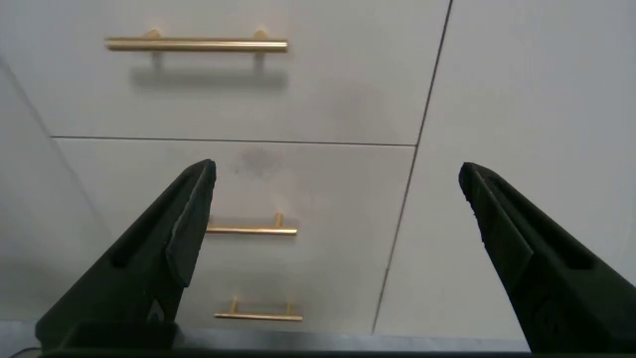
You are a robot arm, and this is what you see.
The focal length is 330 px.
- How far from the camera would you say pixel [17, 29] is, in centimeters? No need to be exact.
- 28 cm
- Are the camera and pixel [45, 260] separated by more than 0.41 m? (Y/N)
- Y
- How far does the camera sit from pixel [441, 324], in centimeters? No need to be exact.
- 71 cm
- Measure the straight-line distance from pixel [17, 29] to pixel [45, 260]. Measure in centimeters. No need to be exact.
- 40 cm
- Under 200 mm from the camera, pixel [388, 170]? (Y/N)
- N
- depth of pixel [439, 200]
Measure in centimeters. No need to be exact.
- 44 cm
